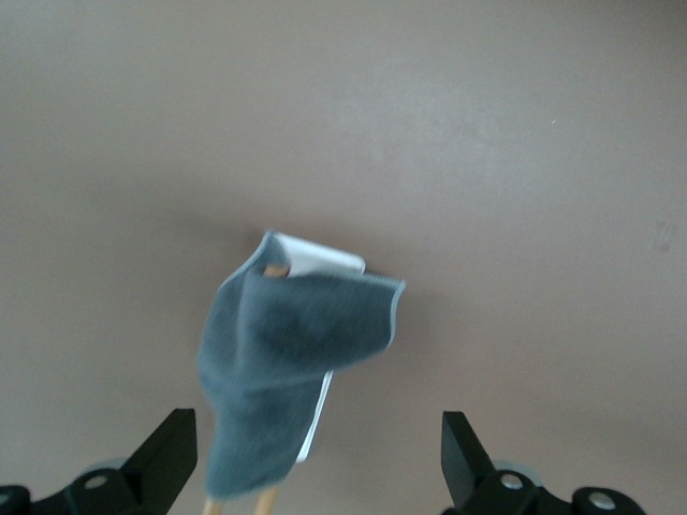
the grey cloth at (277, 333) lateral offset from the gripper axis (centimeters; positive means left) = 3.9
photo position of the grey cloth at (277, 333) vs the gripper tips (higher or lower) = higher
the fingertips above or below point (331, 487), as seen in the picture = above
